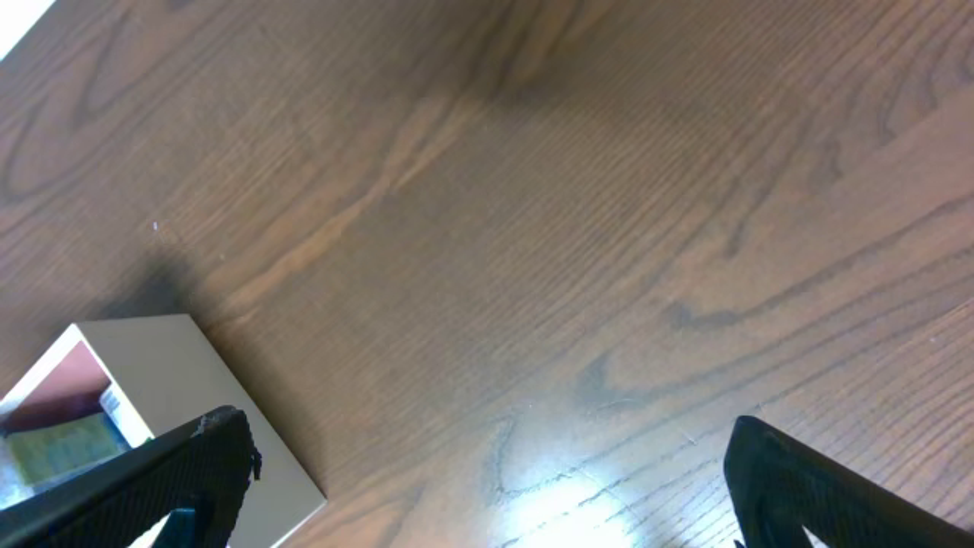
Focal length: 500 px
Relative to where the hand is now, is the box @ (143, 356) left or right?
Left for the box.
fingertips to the box, forward component along the gripper's axis only?
20 cm from the fingertips.
